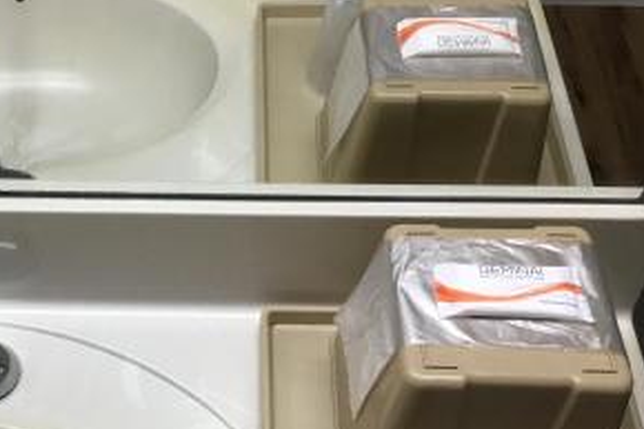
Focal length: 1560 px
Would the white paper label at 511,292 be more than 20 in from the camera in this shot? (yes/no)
Yes.
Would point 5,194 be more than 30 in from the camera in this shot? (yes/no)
Yes.
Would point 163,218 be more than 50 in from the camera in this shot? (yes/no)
No.
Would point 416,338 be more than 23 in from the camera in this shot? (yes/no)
Yes.
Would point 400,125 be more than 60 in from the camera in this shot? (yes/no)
No.
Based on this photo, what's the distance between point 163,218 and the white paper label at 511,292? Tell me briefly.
The estimated distance from the white paper label at 511,292 to point 163,218 is 23.0 cm.
